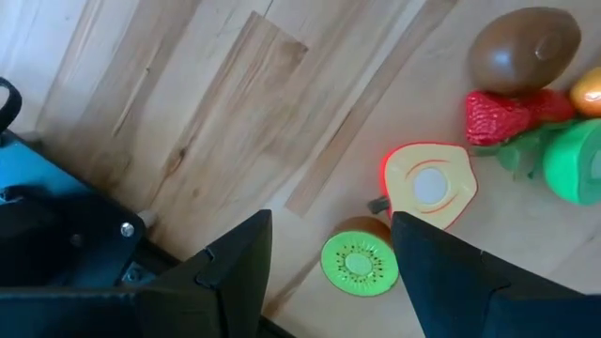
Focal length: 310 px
The end effector points straight at the green kiwi slice at (359,266) after shifting 2.4cm right and 6.2cm down.
To line up with the brown kiwi, the gripper must shift right.
The brown kiwi is at a depth of 15.6cm.
Measured from the fingertips in the gripper frame, the strawberry lies 10.0cm right, 2.7cm up and 7.0cm forward.
Compared with the fingertips, the red-rimmed cream slice at (429,184) sits off to the side by 6.3cm right.
In the camera picture, the vertical way to aim at the brown kiwi is up.
For the fingertips to be even with the red-rimmed cream slice at (429,184), the arm must advance 6.6cm.
